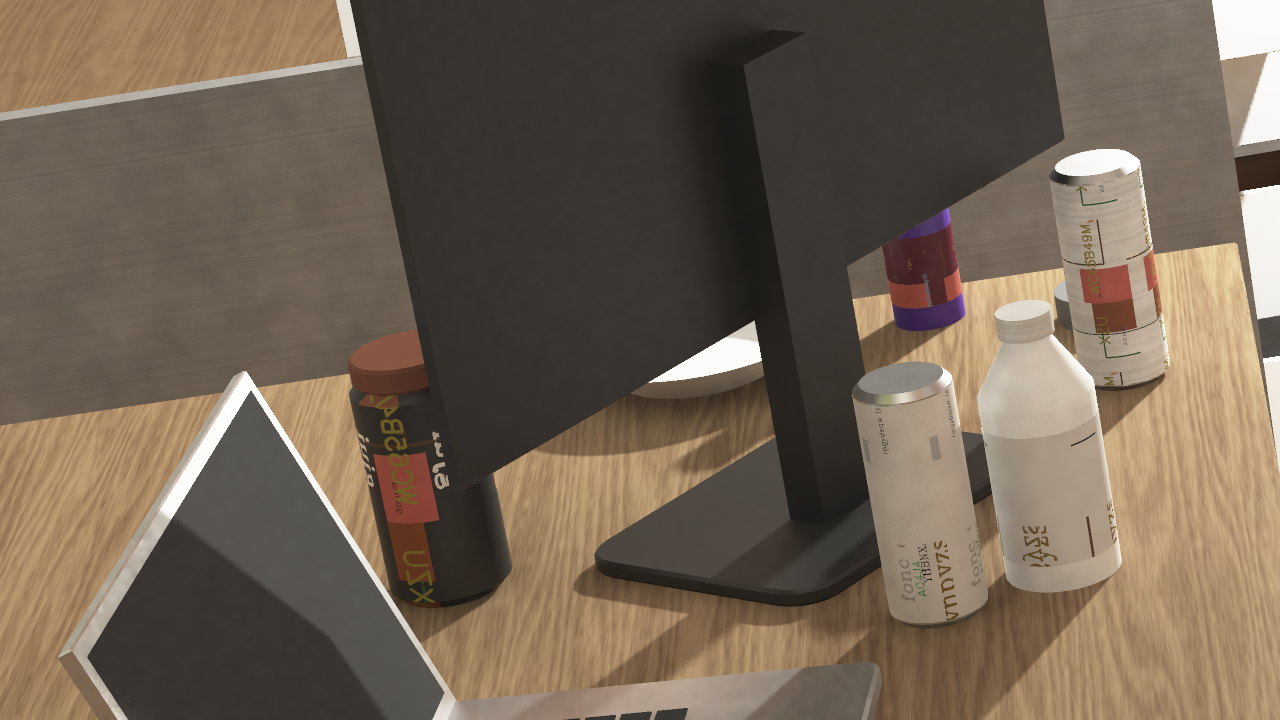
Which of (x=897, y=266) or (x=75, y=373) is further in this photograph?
(x=75, y=373)

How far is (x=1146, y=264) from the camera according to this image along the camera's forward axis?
2.826 meters

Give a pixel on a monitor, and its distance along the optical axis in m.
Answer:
(686, 229), 2.636 m

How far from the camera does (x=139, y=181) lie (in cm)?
336.5

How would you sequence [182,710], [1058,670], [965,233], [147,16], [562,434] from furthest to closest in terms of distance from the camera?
[147,16] → [965,233] → [562,434] → [1058,670] → [182,710]

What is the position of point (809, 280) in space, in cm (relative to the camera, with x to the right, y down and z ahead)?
(9.3, -4.4, 267.7)

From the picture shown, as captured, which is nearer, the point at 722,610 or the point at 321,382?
the point at 722,610

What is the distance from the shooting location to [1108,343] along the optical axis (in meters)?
2.833

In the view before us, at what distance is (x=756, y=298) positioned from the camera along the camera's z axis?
2.677 meters

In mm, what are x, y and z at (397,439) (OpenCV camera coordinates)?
(-133, 44, 2680)

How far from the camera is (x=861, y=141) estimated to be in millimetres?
2742

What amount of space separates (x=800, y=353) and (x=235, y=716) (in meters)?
0.487

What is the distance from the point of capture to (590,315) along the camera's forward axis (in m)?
2.584

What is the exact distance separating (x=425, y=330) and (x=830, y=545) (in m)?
0.307

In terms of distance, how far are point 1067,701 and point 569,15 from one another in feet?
1.452

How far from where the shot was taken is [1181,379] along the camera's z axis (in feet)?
9.338

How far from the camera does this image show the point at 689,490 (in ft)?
9.161

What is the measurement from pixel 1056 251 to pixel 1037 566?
78.6cm
